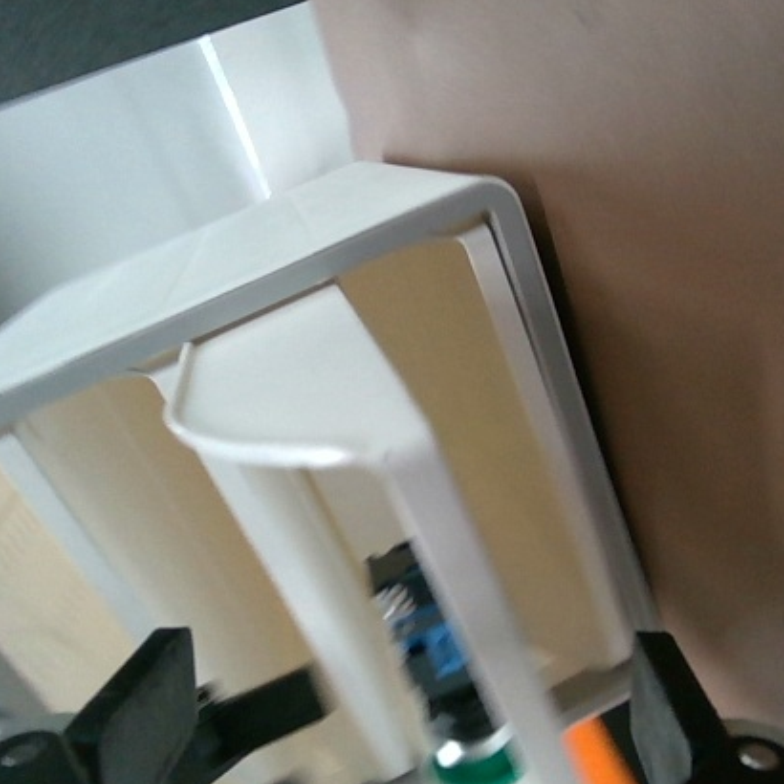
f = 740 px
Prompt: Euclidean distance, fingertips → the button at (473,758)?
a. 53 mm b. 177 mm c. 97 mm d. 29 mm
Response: c

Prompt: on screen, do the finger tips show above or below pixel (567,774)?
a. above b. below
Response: a

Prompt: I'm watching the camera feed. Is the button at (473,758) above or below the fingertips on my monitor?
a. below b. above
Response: a

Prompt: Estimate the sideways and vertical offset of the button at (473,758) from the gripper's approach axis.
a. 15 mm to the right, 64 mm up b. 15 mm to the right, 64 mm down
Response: b

